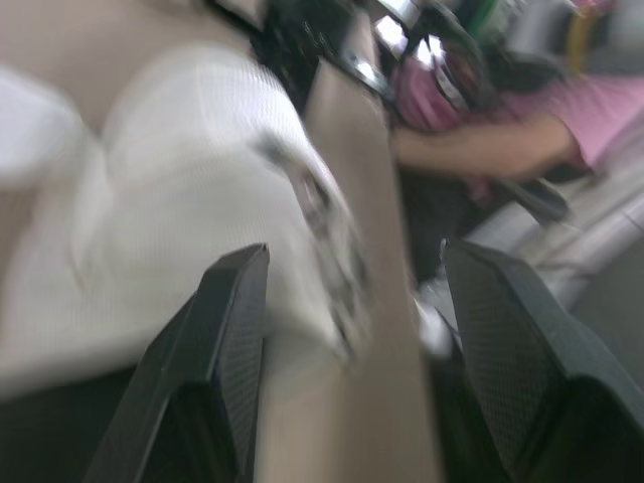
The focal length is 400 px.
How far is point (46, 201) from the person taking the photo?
6.68 inches

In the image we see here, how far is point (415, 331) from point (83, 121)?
227 mm

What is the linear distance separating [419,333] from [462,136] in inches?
24.13

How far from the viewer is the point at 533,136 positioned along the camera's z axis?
0.742 metres

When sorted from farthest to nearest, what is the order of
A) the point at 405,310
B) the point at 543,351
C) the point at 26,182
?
the point at 405,310
the point at 26,182
the point at 543,351

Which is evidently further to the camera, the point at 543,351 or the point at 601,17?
the point at 601,17

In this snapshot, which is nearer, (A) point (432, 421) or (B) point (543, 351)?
(B) point (543, 351)

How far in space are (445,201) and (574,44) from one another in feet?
1.898

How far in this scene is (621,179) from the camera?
36.86 inches

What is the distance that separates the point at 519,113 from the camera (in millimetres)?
792

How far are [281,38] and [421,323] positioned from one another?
197 millimetres

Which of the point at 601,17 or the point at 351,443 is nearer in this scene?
the point at 351,443

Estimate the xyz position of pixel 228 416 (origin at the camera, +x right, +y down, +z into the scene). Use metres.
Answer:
(-0.015, 0.028, 0.063)

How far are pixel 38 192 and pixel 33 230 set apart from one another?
0.020 metres

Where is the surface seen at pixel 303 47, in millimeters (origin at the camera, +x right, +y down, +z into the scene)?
(-11, -101, 212)

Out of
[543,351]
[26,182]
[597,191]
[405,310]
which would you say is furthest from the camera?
[597,191]

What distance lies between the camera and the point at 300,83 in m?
0.230

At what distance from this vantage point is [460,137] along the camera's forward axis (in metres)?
0.777

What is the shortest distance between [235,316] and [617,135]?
94.2 centimetres

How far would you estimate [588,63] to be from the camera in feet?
1.028

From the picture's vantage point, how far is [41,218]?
0.542ft

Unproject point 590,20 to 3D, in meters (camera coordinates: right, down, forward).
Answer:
(0.200, -0.163, 0.299)

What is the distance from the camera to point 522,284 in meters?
0.071
